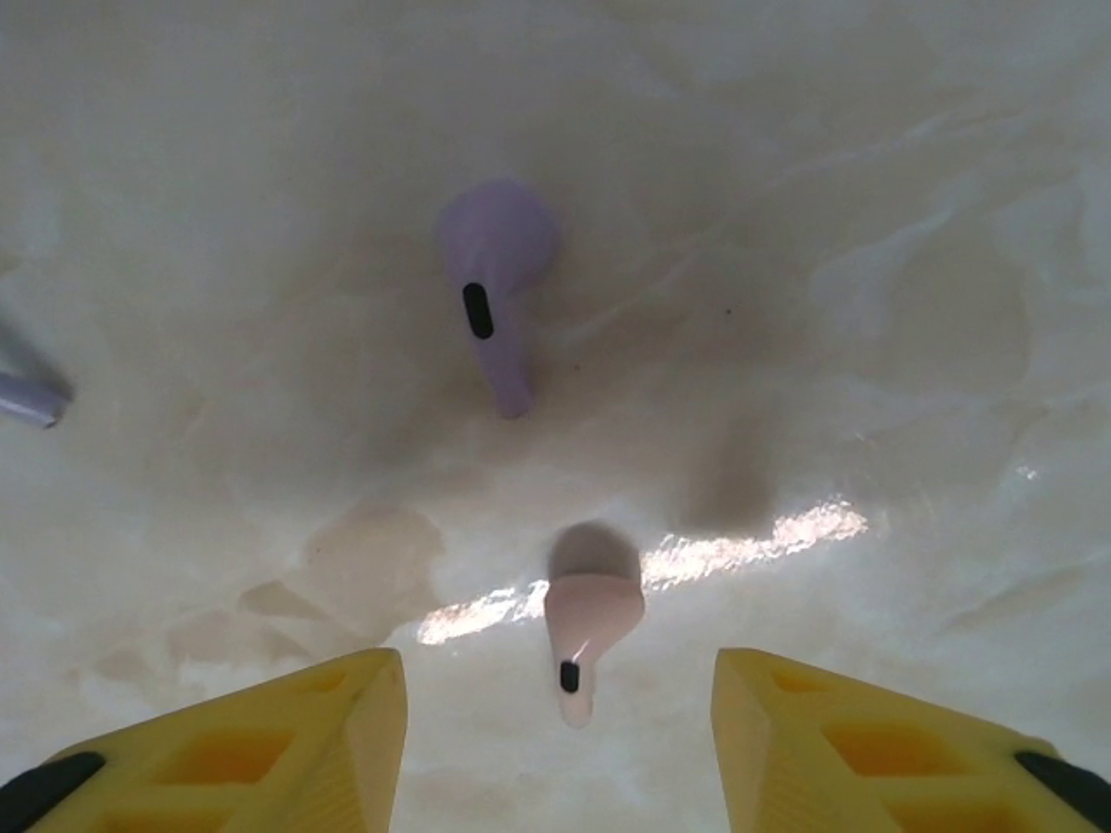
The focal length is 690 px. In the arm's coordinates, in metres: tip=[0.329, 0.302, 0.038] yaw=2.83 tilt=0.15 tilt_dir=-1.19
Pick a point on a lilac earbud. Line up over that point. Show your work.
Lilac earbud: pixel (495, 276)
Spot straight below the gripper: (570, 604)
Offset right in the image ≈ -0.010 m
Offset up in the image ≈ 0.053 m
Image right, in the arm's axes = (cos(yaw), sin(yaw)) = (cos(2.83), sin(2.83)) = (-0.952, 0.307)
Image up, in the arm's axes = (-sin(yaw), cos(yaw)) = (-0.307, -0.952)
Move = offset right × image right + offset up × image up = -0.010 × (-0.952, 0.307) + 0.053 × (-0.307, -0.952) = (-0.007, -0.054) m
Target = tip + move = (0.329, 0.302) + (-0.007, -0.054) = (0.322, 0.248) m
Distance to move = √((-0.007)² + (-0.054)²) = 0.054 m
Lined up before moving (within 0.02 m)? 0.054 ≥ 0.02, so no
